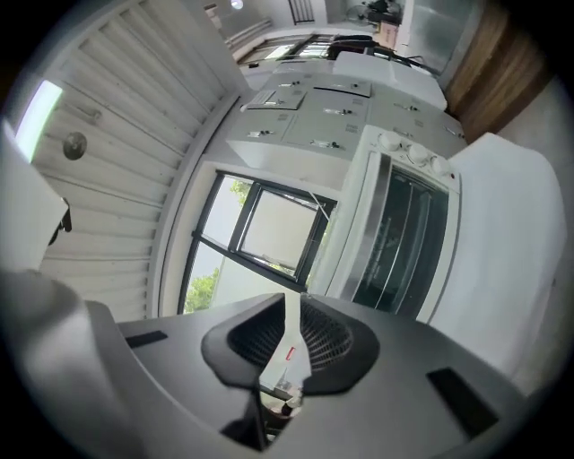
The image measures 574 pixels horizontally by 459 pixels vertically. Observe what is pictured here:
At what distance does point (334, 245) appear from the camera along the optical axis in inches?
8.35

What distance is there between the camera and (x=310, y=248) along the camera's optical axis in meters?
1.31

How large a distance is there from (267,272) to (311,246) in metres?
0.52

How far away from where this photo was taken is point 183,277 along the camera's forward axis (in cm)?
162.8

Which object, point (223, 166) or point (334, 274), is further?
point (223, 166)

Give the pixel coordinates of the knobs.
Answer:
(414, 153)

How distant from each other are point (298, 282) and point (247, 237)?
783 mm

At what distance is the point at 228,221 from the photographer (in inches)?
63.45

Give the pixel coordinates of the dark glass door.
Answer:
(395, 241)

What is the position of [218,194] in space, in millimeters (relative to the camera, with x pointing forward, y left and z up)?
(1702, 989, 460)

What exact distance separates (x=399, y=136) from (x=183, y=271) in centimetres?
239.2

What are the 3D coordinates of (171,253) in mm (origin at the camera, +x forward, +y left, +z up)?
(1368, 1491, -311)

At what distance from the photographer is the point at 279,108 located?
2.467 ft

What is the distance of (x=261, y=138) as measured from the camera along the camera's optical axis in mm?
753

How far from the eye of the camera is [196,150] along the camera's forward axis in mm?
1347

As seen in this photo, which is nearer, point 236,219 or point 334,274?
point 334,274

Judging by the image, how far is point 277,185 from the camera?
1.43m

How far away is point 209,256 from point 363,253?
1.87 meters

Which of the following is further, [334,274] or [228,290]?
[228,290]
